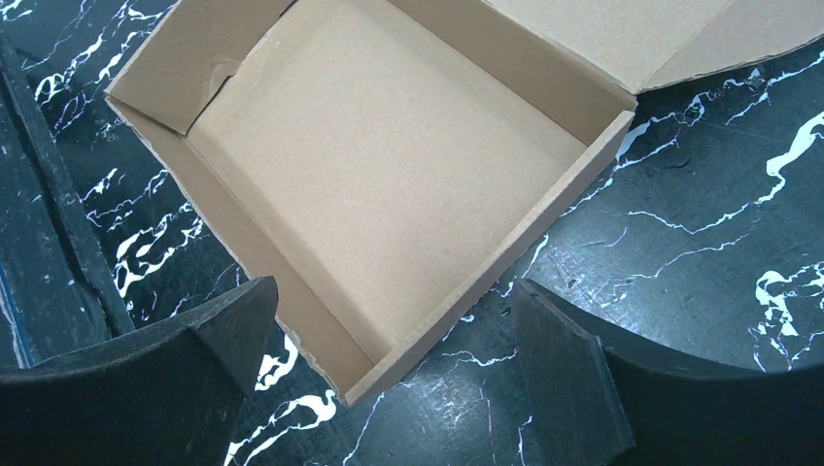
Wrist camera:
The along-axis distance from the fingertips to the cardboard @ <410, 126> works out to one hundred forty-eight millimetres.
For the fingers to line up with the cardboard @ <410, 126>, the hand should shift eight millimetres to the right.
